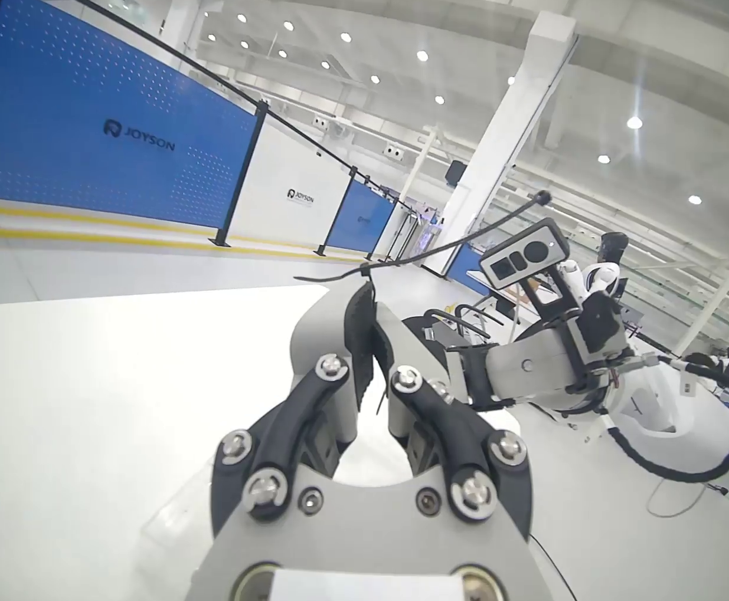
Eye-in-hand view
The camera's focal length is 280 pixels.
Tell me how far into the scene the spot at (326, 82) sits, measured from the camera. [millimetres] Depth: 5020 mm.
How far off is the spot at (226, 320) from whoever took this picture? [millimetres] Around 443 mm.
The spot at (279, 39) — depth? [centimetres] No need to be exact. That's 447 cm.
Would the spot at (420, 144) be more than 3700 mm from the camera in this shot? Yes
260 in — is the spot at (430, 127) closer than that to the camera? Yes
